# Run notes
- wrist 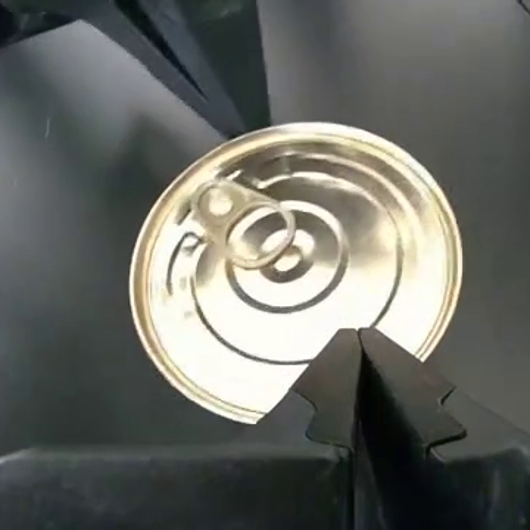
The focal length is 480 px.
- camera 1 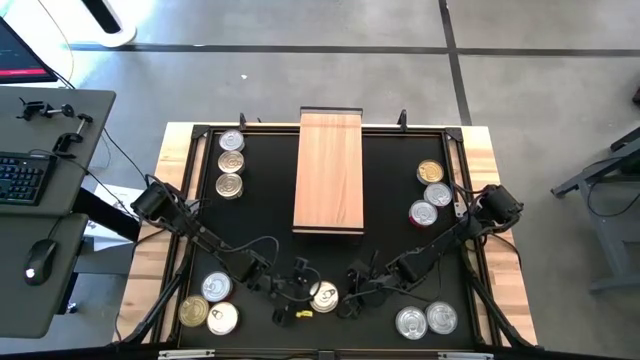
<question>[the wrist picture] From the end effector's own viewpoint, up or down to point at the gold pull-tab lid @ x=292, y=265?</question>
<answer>up</answer>
